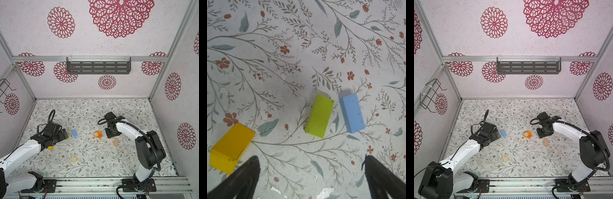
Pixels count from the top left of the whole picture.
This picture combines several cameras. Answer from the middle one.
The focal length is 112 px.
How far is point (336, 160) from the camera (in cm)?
19.2
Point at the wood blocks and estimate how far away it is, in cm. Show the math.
Position in the image: (319, 116)
Opposite edges: (310, 112), (329, 119)
Apparent span = √((329 - 310)² + (119 - 112)²) = 20 px
True span ≈ 3.2 cm
Distance from the camera = focal length × true span / apparent span = 112 × 3.2 / 20 = 17.9 cm
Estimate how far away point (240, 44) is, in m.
0.170
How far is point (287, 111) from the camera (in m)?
0.179
